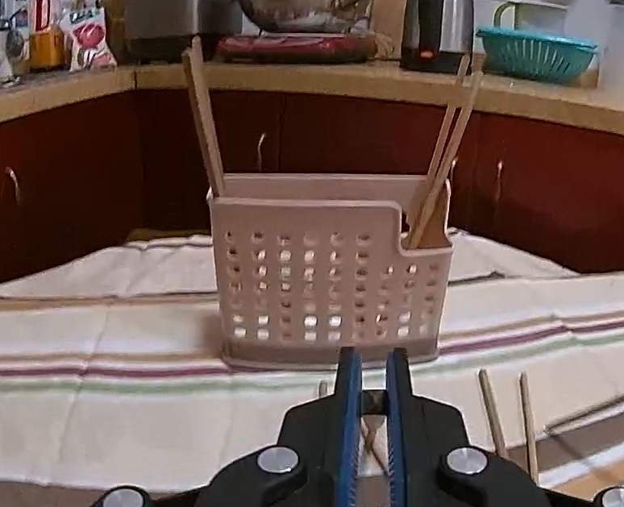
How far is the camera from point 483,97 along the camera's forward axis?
0.728 m

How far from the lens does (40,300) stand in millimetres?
497

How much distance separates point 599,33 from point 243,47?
2.979ft

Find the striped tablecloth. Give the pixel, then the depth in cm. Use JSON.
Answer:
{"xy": [53, 431], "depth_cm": 32.3}

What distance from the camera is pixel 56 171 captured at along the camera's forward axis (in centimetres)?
83.7

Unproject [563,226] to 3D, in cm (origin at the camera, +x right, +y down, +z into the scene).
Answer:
(42.6, -4.4, 76.6)

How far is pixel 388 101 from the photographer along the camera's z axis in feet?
2.617

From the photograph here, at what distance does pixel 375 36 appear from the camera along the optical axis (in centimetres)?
115.1

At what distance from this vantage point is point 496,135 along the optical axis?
0.751 m

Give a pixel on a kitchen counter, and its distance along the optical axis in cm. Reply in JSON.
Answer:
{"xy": [295, 76], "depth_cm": 83.9}

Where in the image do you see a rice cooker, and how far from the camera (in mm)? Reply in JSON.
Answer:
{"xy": [182, 12], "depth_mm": 1040}

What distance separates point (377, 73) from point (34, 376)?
73.0 cm

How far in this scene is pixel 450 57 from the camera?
881mm

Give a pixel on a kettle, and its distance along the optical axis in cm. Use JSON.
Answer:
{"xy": [440, 16], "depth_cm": 84.4}

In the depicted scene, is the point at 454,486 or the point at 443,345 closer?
the point at 454,486

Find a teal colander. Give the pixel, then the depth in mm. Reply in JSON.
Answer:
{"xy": [537, 52], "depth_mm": 908}

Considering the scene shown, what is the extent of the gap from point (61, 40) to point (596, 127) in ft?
4.124

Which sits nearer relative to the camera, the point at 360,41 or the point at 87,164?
the point at 87,164

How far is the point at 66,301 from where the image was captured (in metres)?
0.490

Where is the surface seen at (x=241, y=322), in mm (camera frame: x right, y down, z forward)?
(-57, 55, 390)

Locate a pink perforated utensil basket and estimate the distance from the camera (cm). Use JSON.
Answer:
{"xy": [323, 278], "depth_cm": 36.7}

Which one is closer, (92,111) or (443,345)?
(443,345)

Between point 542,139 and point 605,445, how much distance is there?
556mm
